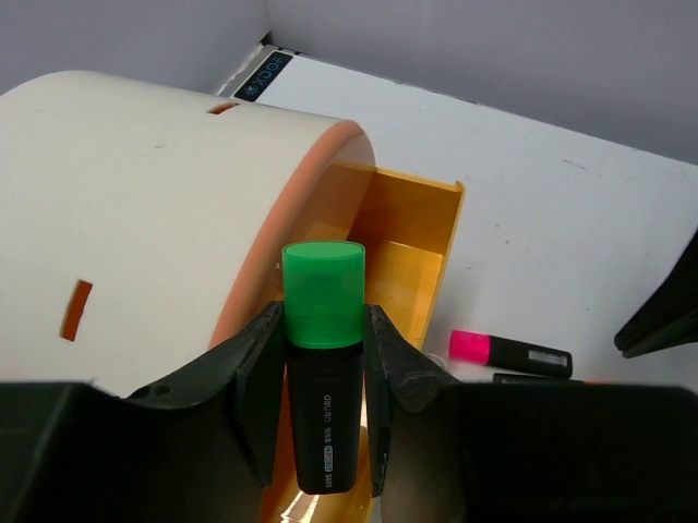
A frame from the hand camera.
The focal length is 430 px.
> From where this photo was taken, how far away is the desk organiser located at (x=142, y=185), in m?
0.168 m.
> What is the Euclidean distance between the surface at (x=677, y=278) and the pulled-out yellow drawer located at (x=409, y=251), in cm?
16.4 cm.
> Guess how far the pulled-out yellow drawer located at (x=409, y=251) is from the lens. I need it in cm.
32.5 cm.
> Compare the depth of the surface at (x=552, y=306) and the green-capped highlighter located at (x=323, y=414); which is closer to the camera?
The green-capped highlighter located at (x=323, y=414).
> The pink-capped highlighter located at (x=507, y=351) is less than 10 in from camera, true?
No.
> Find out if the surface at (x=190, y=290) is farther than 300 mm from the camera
No.
